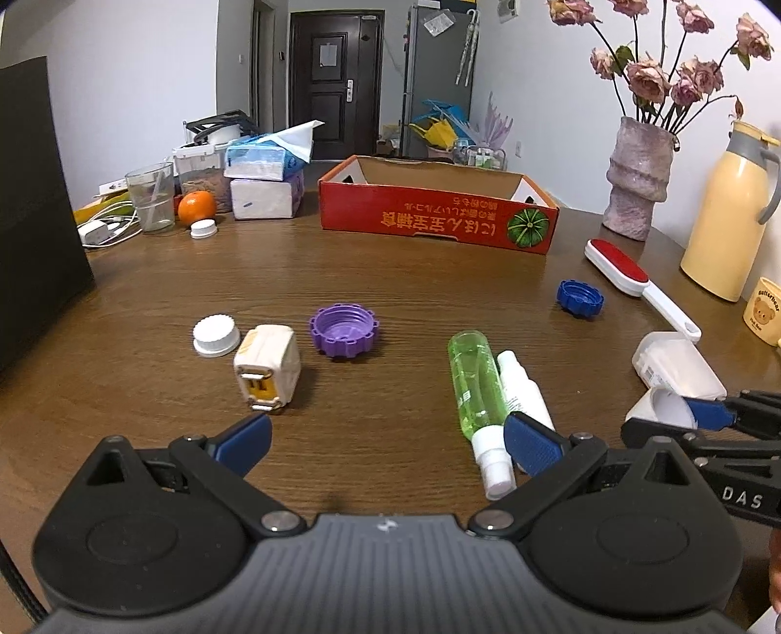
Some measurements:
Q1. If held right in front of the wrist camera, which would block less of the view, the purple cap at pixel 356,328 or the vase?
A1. The purple cap

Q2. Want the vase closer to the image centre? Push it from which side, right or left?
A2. Right

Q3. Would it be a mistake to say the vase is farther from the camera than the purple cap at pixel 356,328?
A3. No

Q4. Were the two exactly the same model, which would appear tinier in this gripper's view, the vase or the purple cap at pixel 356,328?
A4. The vase

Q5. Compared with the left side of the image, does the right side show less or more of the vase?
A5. More

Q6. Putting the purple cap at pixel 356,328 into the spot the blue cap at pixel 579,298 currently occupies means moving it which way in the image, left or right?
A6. Right

